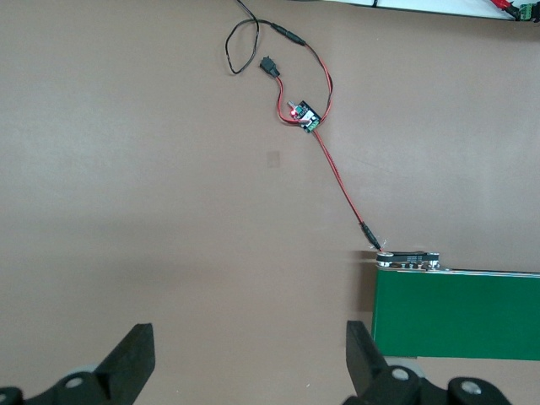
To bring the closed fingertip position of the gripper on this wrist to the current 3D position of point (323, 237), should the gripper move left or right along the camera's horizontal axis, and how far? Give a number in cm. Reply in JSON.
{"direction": "right", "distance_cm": 10.5}

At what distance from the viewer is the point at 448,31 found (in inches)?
23.10

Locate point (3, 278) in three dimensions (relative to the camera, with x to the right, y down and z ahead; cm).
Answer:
(-49.0, 13.2, 59.1)

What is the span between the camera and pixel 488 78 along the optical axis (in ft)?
1.957

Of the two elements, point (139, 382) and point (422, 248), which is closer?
point (139, 382)

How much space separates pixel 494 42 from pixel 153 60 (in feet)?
2.021

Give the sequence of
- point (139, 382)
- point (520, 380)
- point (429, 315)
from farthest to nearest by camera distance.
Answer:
point (520, 380), point (429, 315), point (139, 382)

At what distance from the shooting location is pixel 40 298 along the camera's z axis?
59.6 centimetres

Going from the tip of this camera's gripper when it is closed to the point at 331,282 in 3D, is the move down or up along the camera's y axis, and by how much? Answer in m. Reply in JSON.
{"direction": "down", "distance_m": 0.081}

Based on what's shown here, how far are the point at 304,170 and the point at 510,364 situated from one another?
565mm

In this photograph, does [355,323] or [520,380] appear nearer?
[355,323]

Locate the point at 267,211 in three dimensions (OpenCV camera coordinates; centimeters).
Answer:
(-0.9, 0.9, 60.1)

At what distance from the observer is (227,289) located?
1.999 feet

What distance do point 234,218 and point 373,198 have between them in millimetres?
258

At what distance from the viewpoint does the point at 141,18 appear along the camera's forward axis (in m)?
0.565

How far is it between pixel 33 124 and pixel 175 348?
480 mm

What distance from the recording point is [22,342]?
0.601m

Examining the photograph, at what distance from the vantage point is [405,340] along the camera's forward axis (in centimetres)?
55.7

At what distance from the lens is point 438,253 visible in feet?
1.919

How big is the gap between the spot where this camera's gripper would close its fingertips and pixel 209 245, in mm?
450

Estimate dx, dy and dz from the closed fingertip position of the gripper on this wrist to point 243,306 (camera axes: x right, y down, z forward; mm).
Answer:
(-45, 126, 449)

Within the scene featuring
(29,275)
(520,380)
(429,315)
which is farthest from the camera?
(520,380)

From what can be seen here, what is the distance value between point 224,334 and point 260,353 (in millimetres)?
78

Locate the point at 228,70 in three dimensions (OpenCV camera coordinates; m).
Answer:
(-0.079, -0.241, 0.578)

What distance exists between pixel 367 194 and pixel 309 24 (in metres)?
0.321

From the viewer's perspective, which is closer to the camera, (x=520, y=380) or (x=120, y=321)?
(x=120, y=321)

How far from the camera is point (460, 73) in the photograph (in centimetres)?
59.4
